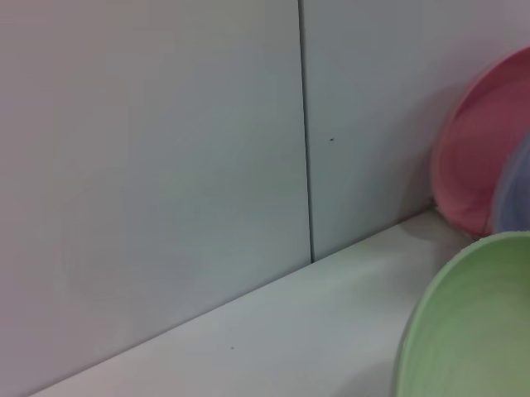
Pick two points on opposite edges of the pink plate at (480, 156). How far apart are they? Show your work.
True span ≈ 16.6 cm
Opposite edges: (450, 221), (515, 53)
Span in pixels = √((515 − 450)² + (221 − 53)²) = 180 px
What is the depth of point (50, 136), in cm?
33.5
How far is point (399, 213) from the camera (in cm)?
57.4
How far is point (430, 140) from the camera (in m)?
0.54
